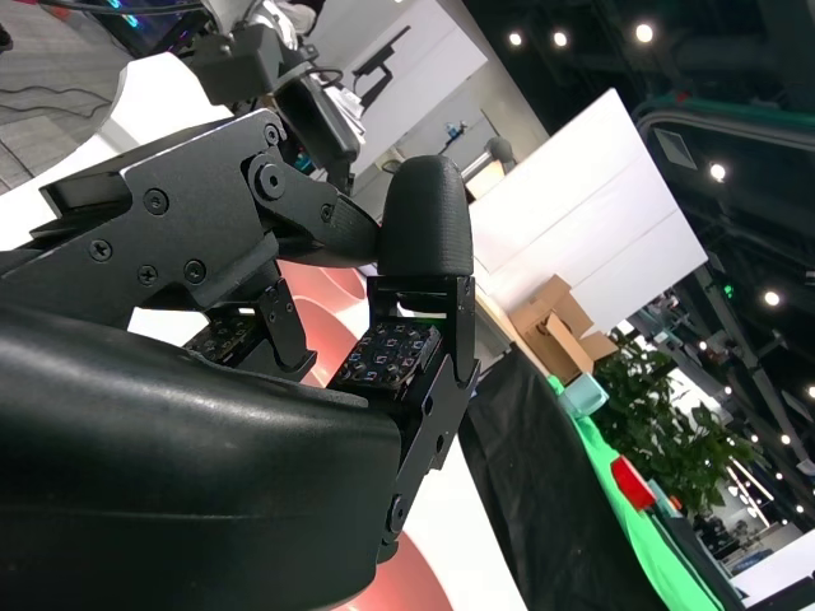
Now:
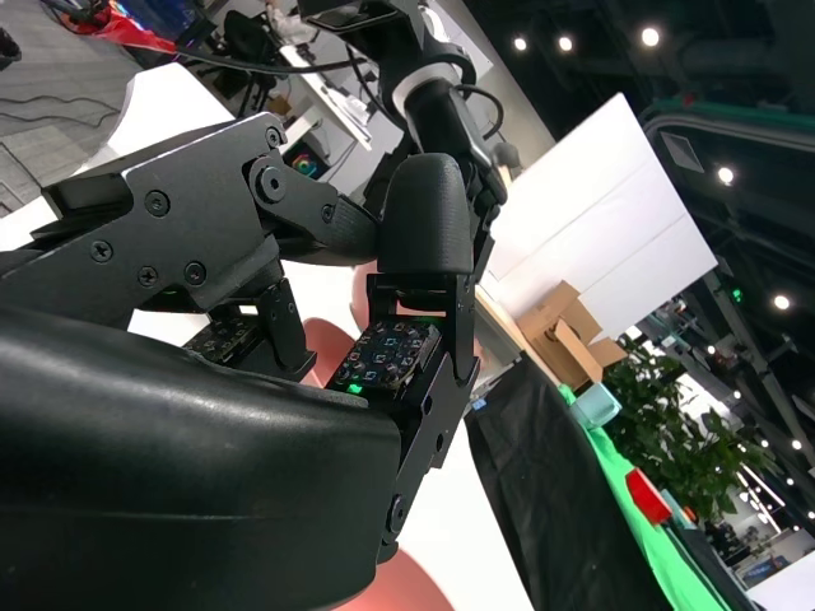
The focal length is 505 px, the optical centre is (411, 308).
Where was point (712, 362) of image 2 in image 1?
[704, 357]
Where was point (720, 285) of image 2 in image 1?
[711, 281]
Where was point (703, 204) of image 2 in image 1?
[695, 200]
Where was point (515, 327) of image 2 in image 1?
[506, 320]
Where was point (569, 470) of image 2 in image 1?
[557, 458]
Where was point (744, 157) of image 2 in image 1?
[736, 154]
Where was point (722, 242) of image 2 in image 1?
[714, 239]
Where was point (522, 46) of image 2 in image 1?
[517, 41]
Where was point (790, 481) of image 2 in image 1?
[779, 476]
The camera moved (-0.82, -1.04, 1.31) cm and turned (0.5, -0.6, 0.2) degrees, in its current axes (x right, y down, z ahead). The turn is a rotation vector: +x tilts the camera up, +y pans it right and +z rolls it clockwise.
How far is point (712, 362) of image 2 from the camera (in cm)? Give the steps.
In image 1: (704, 357)
Lens distortion: small
Corrected for the turn = (704, 357) rotated by (-0.5, 0.6, -0.2) degrees = (712, 361)
Shift in y = 361 − 362 = -1 px, too small to triangulate
Estimated depth ≈ 488.3 cm
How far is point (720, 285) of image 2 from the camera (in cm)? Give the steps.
In image 1: (711, 281)
Lens distortion: small
Corrected for the turn = (711, 281) rotated by (-0.5, 0.6, -0.2) degrees = (718, 284)
Shift in x = 718 − 720 = -2 px, too small to triangulate
Estimated depth ≈ 470.0 cm
